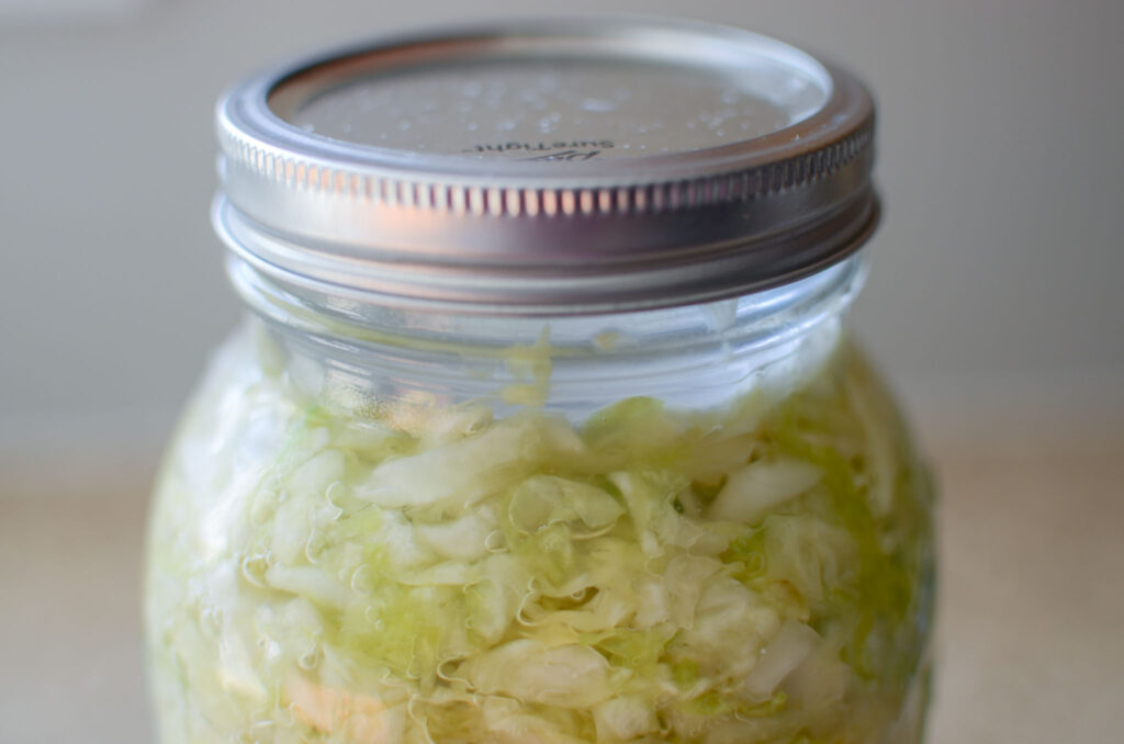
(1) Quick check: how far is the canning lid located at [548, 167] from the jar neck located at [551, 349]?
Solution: Looks like 27 millimetres.
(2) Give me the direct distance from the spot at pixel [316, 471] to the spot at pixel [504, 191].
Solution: They're about 53 millimetres apart.
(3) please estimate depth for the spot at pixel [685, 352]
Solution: Maybe 237 millimetres.
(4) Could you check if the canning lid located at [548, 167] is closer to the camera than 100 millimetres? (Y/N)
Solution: N
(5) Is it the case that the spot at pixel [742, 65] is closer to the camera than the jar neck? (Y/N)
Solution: N
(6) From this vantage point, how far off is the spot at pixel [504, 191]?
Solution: Roughly 215 millimetres from the viewpoint.
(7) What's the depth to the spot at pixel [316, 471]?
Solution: Looks like 242 millimetres.
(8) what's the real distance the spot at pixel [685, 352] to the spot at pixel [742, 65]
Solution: They're about 72 millimetres apart.
